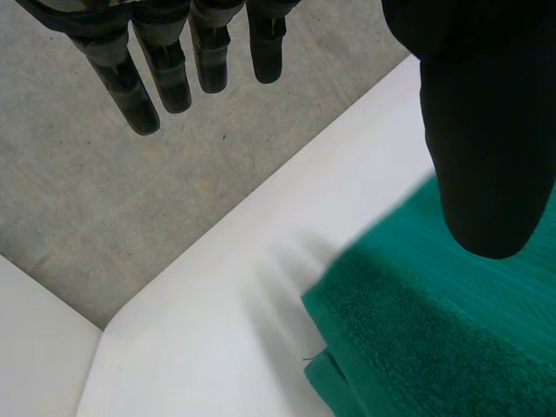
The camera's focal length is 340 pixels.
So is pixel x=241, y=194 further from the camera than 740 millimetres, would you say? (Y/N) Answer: N
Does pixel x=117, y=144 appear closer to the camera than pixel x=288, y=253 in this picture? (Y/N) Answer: N
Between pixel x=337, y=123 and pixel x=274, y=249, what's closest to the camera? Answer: pixel x=274, y=249
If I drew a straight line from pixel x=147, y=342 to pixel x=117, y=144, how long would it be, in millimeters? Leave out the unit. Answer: 294
